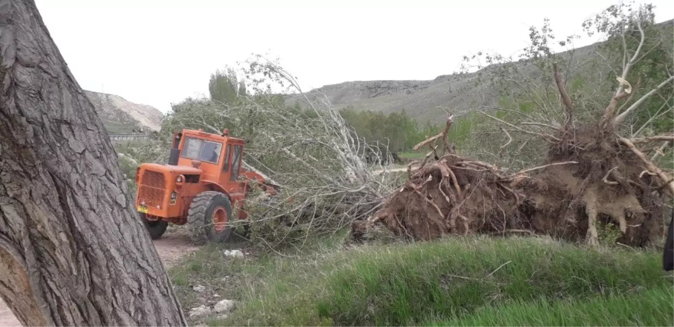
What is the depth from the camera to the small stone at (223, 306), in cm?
607.0
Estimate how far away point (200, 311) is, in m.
6.06
